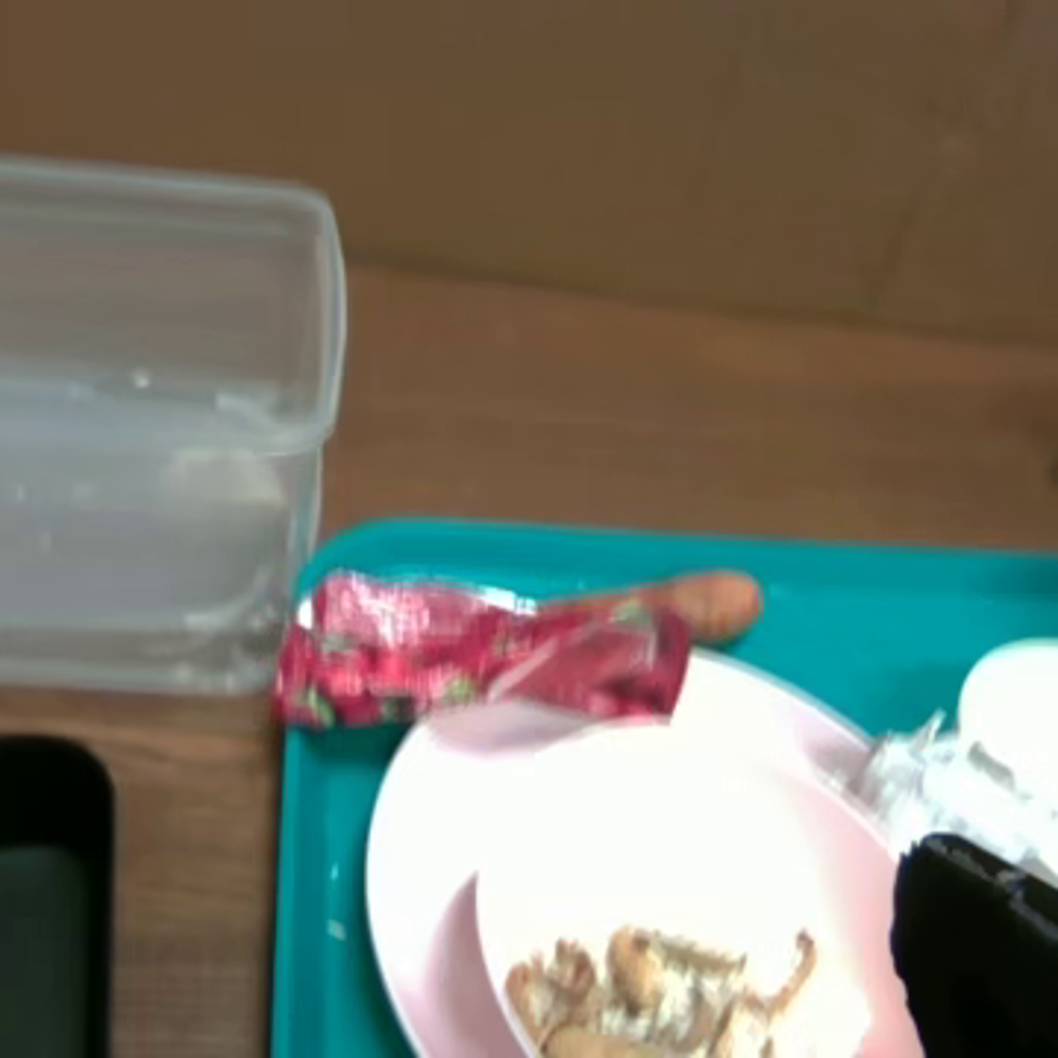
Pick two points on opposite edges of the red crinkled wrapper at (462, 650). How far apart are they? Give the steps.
Physical size: about 13.1 cm
Edges: (283, 650), (689, 650)
Size in the image = 689 - 283 = 406 px
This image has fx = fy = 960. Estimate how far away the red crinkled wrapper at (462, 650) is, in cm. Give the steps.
Depth = focal length * physical size / size in the image = 960 * 13.1 / 406 = 31.0 cm
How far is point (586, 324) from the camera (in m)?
0.585
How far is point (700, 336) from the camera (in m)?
0.595
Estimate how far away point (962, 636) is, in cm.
40.4
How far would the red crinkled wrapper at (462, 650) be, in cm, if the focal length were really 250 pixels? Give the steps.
Depth = focal length * physical size / size in the image = 250 * 13.1 / 406 = 8.1 cm
